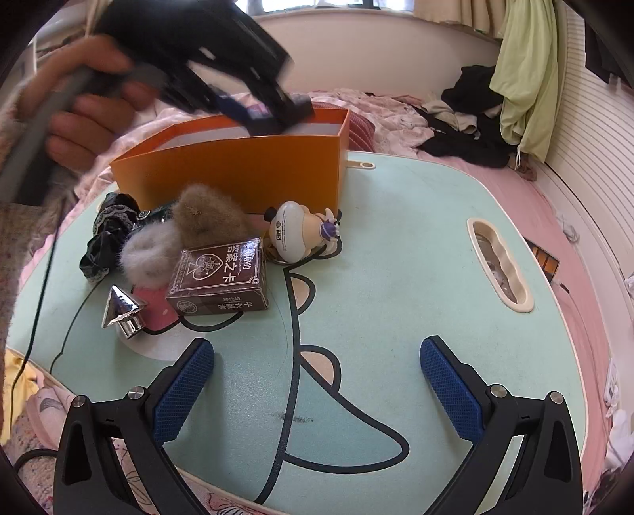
[request] how far past point <166, 394> is point <124, 338>, depth-wise
Tell me briefly.
[reply] 51 mm.
[request] Need to know if point <193, 170> is further from the camera than point <138, 338>. Write 1 for yes and 0 for no.
[reply] 1
[request] So how far away from us is point <362, 149> in this picture? Answer in a sentence.
[reply] The depth is 315 mm.
[request] distance point <193, 170> and point <362, 149>
Tell me briefly.
[reply] Around 241 mm, point to point.
[request] what's the real distance point <166, 394> to point <138, 338>
Answer in a sentence.
[reply] My estimate is 77 mm.
